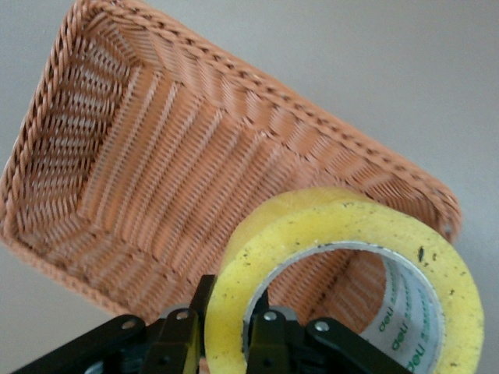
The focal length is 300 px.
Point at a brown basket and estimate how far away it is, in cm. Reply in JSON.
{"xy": [154, 139], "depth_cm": 29.8}
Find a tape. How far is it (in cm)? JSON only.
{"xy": [426, 325], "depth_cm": 12.3}
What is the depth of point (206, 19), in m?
0.28
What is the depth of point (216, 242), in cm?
31.1
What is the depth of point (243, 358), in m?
0.12
